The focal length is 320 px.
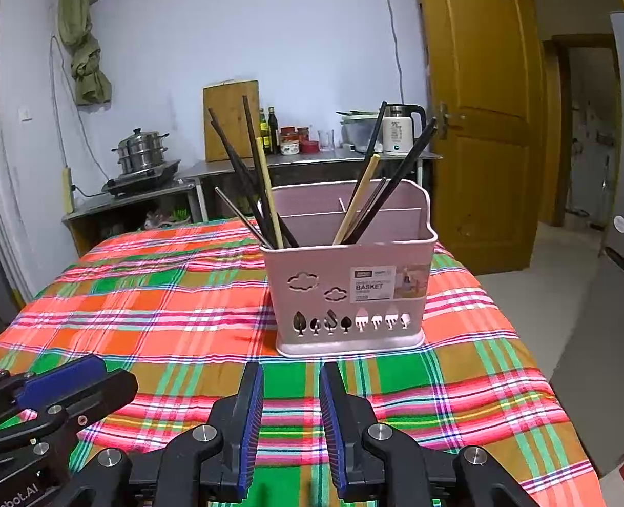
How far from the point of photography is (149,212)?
4.534ft

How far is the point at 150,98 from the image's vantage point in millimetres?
1470

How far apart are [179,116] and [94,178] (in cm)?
60.1

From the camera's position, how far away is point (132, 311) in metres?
0.36

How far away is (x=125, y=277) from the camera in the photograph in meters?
0.45

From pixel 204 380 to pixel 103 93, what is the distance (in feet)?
6.16

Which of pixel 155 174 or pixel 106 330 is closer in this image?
pixel 106 330

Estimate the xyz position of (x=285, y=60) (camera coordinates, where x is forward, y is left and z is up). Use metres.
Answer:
(1.488, 0.120, 1.062)

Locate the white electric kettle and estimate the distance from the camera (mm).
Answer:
[398,134], 1278 mm

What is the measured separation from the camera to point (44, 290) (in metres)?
0.44

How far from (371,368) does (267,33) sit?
69.78 inches

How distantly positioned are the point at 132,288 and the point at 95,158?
156.5 cm

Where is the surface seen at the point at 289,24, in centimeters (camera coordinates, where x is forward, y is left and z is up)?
(140.3, 9.1, 127.1)

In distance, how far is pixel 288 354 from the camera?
285mm

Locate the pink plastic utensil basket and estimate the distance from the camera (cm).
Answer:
(350, 278), 25.3 cm

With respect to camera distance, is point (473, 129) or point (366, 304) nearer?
point (366, 304)

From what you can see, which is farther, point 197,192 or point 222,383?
point 197,192

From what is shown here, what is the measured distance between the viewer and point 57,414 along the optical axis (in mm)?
80

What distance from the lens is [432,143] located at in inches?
55.07
